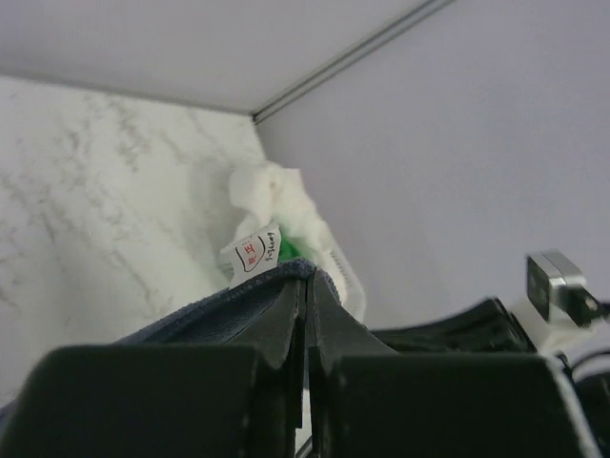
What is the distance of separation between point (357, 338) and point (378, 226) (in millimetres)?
798

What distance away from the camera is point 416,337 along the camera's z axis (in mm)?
295

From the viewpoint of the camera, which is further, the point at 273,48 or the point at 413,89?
the point at 413,89

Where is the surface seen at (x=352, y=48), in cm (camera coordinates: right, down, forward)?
(9.1, -39.7, 81.1)

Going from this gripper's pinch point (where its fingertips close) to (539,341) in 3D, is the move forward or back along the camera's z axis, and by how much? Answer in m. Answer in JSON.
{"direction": "forward", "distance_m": 0.121}

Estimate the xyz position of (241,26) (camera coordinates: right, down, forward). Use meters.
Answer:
(-0.112, -0.332, 0.605)

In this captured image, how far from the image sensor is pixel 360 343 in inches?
3.09

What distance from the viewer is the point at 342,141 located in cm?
87.8

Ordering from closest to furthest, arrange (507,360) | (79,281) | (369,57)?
(507,360), (79,281), (369,57)

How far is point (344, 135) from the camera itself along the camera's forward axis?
0.873 m

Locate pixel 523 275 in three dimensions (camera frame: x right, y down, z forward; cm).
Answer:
(41.9, 8.8, 72.8)

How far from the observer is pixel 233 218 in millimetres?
757

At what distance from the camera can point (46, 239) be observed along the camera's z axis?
1.529 ft

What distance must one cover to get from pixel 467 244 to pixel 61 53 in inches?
30.36

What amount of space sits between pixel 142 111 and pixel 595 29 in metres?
0.783

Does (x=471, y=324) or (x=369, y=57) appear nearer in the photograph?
(x=471, y=324)

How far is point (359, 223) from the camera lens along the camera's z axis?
88.8 centimetres

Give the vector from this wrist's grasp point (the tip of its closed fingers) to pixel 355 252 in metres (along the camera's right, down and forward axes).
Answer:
(0.111, 0.035, 0.753)

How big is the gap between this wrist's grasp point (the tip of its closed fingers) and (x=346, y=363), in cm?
11.4

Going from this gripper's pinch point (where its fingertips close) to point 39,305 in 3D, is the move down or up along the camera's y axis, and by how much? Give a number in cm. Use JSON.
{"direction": "down", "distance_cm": 7.1}

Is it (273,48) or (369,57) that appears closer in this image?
(273,48)

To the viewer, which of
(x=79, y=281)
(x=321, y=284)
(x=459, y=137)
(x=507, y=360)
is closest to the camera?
(x=507, y=360)

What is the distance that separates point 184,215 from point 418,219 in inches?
19.13

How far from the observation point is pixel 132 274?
0.543 metres

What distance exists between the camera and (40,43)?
1.586ft

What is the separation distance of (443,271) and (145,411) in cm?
83.5

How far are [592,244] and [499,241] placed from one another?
150mm
